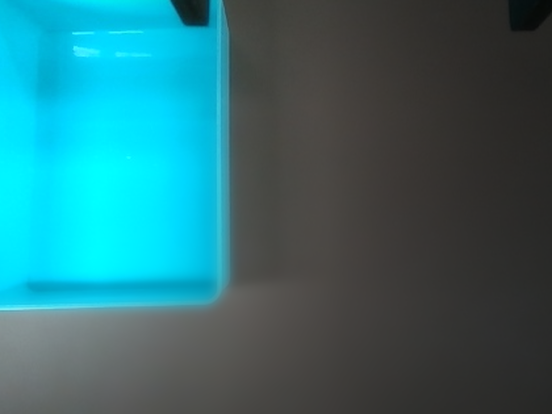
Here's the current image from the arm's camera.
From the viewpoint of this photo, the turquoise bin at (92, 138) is 60 centimeters away.
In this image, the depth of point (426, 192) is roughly 56 centimeters.
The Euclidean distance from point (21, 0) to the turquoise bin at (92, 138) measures 16 centimeters.
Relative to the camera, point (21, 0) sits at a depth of 56 centimeters.
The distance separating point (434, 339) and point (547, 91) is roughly 31 centimeters.
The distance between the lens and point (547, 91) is 56 centimeters.
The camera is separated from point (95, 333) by 57 centimeters.
